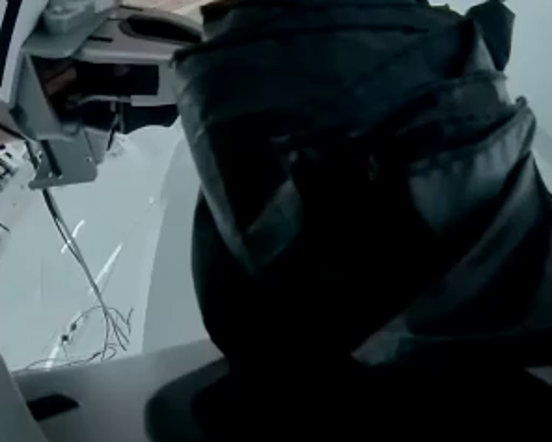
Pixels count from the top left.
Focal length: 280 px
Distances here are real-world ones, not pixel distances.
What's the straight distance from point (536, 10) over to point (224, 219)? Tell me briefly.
My estimate is 36.0 cm.
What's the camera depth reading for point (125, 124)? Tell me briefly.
22.9 cm.
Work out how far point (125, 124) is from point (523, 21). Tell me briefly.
It comes to 36.8 cm.
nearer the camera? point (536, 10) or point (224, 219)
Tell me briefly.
Point (224, 219), I think.
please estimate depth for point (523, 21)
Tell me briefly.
I'd say 15.6 cm.
